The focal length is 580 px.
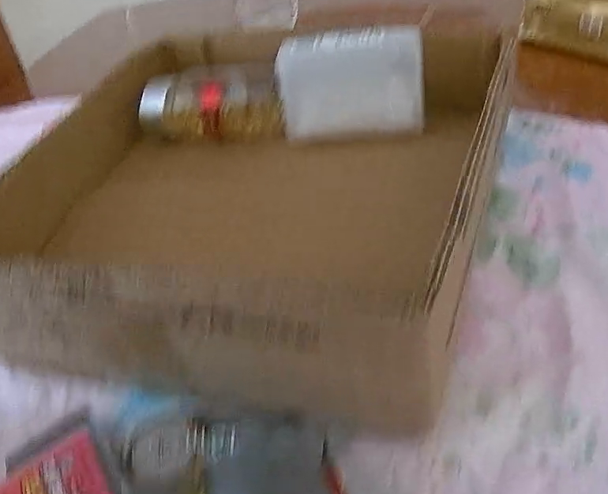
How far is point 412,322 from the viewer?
0.168 meters

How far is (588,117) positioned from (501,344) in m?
0.230

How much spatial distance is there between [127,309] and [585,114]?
34.4 cm

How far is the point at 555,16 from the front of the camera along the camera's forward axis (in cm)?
45.8

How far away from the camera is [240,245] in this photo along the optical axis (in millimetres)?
307

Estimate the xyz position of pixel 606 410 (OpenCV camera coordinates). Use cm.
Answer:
(12.4, 6.5, 21.3)

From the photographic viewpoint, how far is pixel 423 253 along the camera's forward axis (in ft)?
0.907

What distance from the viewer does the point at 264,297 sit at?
18.2cm

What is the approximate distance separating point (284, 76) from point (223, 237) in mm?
104

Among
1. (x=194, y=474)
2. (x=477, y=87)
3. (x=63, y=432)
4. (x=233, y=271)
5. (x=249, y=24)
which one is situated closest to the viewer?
(x=194, y=474)

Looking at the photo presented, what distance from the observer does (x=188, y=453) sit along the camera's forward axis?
0.224 metres

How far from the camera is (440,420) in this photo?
22.5cm

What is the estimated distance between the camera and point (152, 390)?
25.2 cm

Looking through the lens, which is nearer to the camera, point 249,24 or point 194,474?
point 194,474

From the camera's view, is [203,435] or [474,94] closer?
[203,435]

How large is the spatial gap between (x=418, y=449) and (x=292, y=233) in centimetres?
13.4

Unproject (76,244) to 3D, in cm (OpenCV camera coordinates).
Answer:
(-13.6, -0.7, 33.4)

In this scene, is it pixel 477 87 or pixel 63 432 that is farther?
pixel 477 87

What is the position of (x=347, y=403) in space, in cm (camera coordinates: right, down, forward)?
(1.5, 5.6, 20.7)

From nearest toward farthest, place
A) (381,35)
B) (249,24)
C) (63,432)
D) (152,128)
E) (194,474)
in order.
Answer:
1. (194,474)
2. (63,432)
3. (381,35)
4. (152,128)
5. (249,24)

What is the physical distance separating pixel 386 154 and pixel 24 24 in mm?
1757

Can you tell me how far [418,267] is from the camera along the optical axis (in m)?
0.270

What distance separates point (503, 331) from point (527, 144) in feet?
0.525
